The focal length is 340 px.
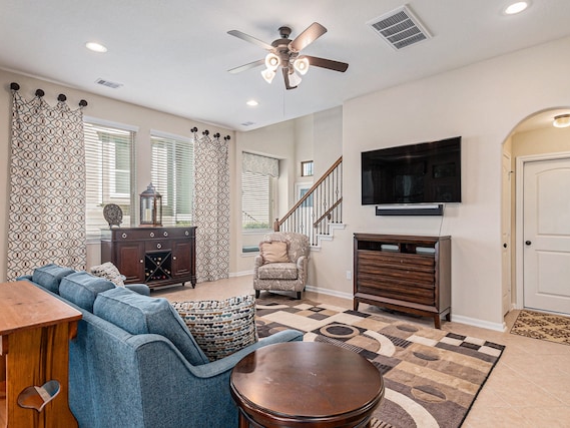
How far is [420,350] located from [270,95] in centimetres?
372

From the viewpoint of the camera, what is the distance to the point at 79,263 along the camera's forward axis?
180 inches

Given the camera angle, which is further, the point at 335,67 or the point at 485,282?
the point at 485,282

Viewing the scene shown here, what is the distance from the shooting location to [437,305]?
11.8ft

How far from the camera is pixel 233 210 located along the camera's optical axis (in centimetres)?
675

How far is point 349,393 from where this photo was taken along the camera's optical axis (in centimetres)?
117

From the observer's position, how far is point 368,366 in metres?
1.42

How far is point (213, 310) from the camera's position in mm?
1516

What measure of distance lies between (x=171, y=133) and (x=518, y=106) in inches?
196

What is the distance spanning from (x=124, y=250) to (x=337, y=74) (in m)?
3.73

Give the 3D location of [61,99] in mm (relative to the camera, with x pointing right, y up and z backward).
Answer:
(-2944, 1507, -4435)

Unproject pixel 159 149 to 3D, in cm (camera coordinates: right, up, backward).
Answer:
(-215, 110, -578)

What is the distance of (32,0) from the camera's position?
272 cm

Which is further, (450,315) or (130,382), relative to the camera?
(450,315)

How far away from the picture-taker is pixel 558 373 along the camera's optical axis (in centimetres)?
260

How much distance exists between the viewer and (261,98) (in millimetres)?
4950

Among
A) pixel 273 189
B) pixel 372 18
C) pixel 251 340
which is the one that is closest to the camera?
pixel 251 340

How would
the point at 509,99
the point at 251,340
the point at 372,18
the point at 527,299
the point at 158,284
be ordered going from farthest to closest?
the point at 158,284
the point at 527,299
the point at 509,99
the point at 372,18
the point at 251,340

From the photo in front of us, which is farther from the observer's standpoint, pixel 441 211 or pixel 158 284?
pixel 158 284

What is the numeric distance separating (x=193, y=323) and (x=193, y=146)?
5.06 m

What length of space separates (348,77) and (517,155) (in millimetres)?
2510

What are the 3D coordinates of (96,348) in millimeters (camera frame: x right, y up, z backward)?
(-751, -535, -1343)

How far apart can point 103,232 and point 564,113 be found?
6.08 meters
